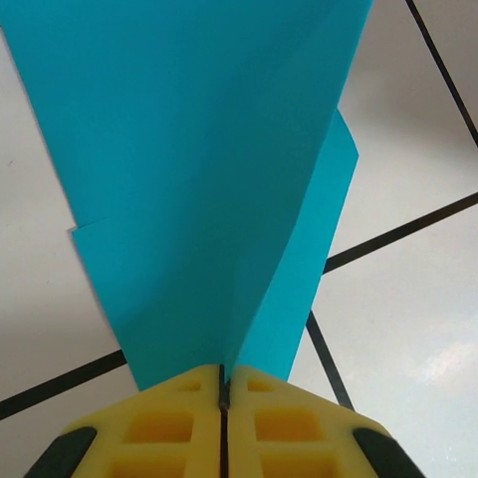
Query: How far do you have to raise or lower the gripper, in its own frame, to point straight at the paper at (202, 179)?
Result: 37 mm up
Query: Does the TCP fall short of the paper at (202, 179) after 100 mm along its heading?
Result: no
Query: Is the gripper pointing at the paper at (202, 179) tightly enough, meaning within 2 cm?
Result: no
